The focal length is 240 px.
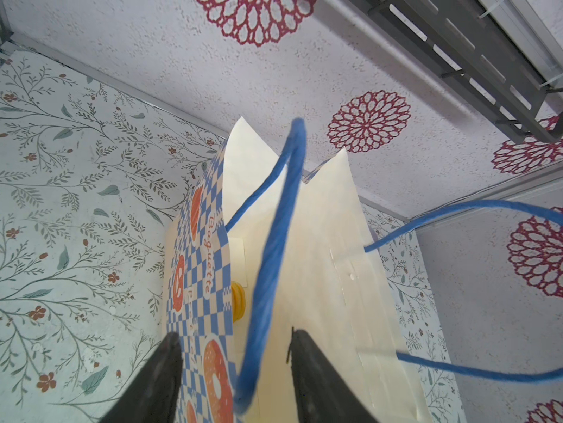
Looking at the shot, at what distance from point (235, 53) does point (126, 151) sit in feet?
0.877

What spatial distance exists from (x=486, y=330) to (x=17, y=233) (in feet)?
3.409

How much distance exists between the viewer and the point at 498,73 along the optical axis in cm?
42.1

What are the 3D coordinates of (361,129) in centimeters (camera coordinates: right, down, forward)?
(18.5, -18.4, 60.9)

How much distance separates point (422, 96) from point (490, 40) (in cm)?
13.6

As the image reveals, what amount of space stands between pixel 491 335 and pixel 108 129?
1018 millimetres

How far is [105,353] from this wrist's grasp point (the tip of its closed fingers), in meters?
0.307

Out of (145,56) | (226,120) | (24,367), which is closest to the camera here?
(24,367)

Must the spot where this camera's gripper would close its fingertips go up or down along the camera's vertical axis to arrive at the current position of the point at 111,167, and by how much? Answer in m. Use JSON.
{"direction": "up", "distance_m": 0.121}

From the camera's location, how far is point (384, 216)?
815 mm

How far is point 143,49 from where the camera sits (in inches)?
16.13

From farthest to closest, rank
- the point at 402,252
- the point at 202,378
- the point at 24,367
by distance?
the point at 402,252 → the point at 24,367 → the point at 202,378

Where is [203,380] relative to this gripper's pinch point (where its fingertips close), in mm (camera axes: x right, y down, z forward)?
(-31, 50, 51)

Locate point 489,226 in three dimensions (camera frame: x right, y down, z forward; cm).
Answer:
(58.0, 3.8, 79.5)

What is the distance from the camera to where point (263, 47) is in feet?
1.425

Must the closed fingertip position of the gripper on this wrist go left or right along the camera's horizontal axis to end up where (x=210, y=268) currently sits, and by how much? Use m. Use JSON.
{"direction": "left", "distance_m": 0.032}

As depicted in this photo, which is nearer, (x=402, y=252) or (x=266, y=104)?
(x=266, y=104)

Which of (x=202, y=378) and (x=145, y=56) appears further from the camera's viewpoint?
(x=145, y=56)

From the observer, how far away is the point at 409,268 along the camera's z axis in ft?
2.546

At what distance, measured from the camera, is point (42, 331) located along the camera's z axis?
9.60 inches

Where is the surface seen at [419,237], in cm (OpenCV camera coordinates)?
(47.4, 8.6, 93.8)

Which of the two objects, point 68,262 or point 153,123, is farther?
point 153,123

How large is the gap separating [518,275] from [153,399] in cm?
91.7

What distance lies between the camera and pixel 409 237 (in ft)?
2.782

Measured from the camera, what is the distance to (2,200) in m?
0.259

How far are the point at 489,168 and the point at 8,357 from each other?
3.351 ft

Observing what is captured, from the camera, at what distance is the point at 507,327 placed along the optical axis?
0.710m
